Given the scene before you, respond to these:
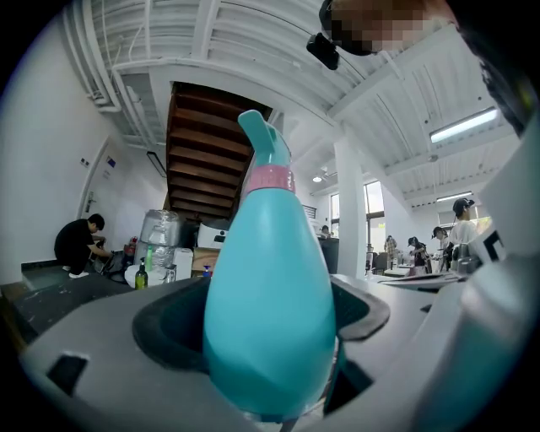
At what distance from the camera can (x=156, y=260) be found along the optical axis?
45.43 inches

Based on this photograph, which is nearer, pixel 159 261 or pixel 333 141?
pixel 159 261

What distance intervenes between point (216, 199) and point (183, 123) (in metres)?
1.387

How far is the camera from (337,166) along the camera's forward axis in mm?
1516

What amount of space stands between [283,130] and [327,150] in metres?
5.001

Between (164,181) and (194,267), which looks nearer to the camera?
(194,267)

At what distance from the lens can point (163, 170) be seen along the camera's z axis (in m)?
2.548

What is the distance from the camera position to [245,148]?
5.677ft

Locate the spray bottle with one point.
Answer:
(268,295)

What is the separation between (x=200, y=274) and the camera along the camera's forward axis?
1.118 m

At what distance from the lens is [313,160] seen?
233.51 inches

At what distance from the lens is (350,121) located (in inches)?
56.12

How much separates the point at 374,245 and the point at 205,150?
7469 millimetres

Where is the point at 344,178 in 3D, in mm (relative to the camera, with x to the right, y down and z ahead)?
(896, -455, 1398)

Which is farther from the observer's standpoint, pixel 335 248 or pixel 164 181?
pixel 164 181

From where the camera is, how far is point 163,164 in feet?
7.837

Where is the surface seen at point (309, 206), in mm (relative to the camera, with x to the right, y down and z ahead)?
(2314, -571, 7550)

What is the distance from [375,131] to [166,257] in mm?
3395
